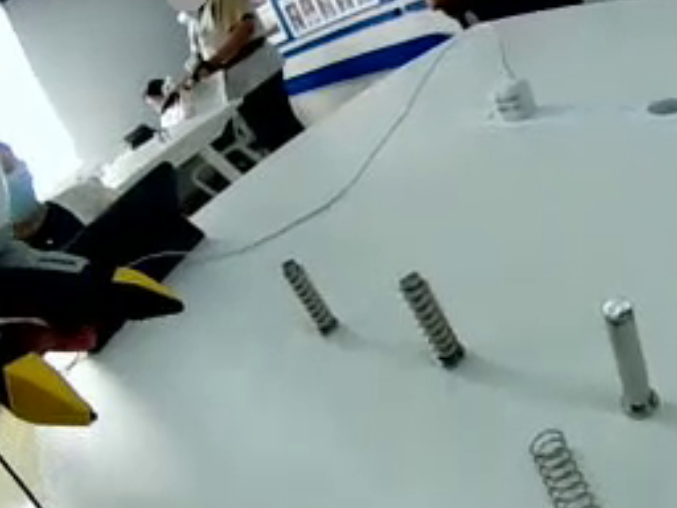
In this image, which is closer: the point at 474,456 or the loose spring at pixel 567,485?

the loose spring at pixel 567,485

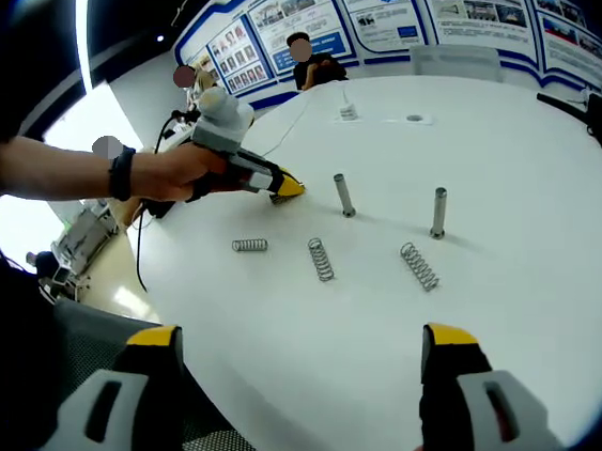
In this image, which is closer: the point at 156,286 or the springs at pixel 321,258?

the springs at pixel 321,258

